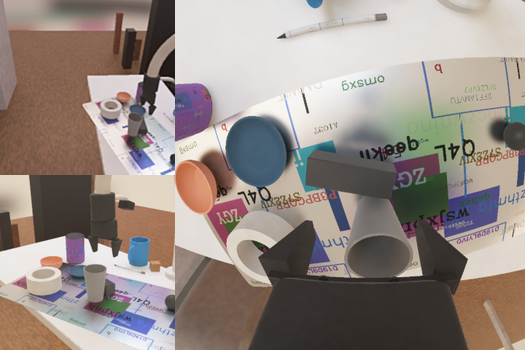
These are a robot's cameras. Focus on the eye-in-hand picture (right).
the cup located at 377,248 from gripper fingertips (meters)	0.110
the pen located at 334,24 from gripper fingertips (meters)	0.216
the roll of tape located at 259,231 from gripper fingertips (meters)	0.173
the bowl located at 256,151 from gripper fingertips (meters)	0.189
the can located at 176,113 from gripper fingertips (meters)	0.238
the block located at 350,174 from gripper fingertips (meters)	0.091
